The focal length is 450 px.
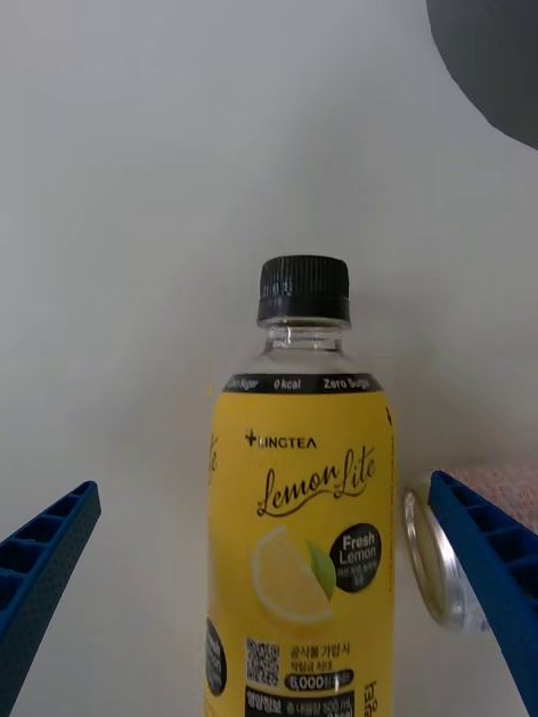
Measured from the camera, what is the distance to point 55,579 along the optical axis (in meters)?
0.107

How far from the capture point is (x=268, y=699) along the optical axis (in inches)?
4.87

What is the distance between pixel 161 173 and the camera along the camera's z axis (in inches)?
7.46

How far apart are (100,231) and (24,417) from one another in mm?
86

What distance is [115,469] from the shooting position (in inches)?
7.37

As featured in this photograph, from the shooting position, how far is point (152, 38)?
0.191 metres

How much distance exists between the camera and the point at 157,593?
185mm

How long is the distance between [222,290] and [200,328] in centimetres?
1.9

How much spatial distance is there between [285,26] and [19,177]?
0.131 meters

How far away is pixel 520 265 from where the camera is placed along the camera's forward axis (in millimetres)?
184

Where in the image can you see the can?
(431, 564)

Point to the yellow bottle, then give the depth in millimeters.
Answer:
[299,530], 123 millimeters

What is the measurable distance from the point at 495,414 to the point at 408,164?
110mm

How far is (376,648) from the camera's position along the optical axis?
12.9 cm

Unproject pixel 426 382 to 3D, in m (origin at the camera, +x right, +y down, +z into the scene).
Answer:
(0.065, 0.010, 0.184)

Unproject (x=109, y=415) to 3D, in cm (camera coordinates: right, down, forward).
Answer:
(-6.7, 2.4, 18.8)

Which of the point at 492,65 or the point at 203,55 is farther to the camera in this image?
the point at 203,55

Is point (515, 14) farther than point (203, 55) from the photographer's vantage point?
No
